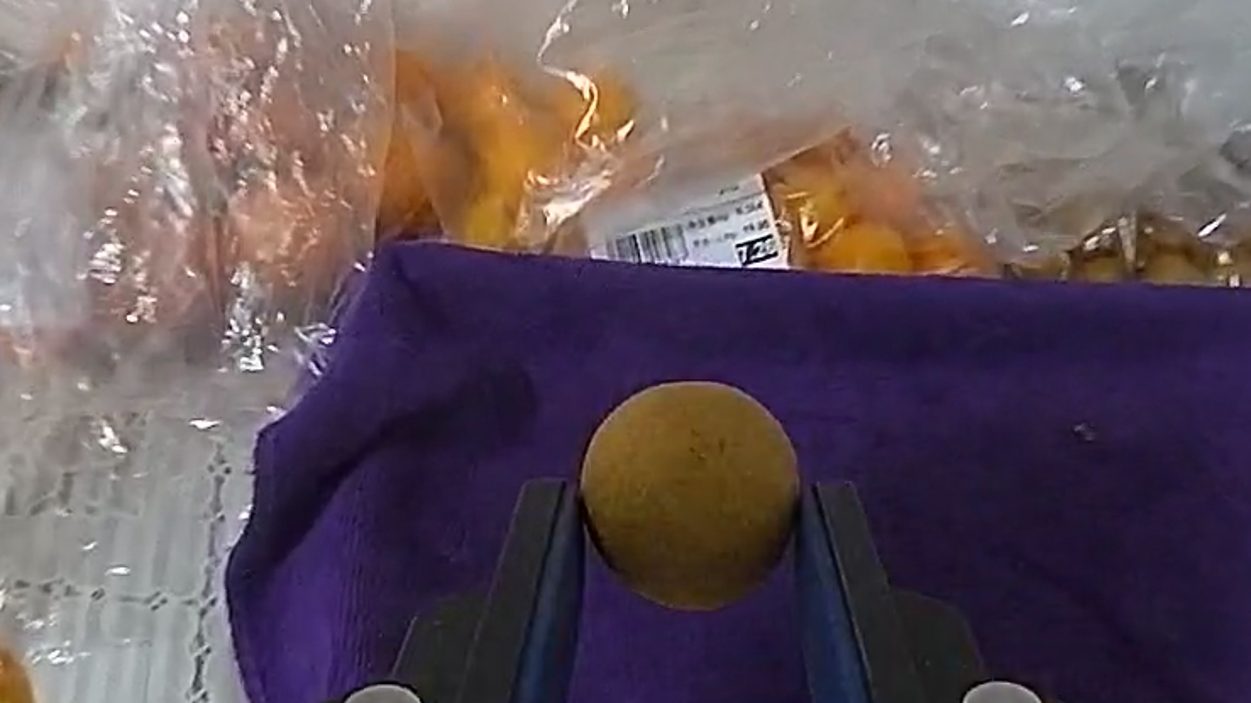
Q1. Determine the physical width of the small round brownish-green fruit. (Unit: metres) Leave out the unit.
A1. 0.025

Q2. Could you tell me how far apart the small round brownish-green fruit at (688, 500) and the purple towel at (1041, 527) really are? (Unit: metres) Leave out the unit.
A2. 0.206

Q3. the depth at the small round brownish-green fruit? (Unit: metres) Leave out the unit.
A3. 0.112

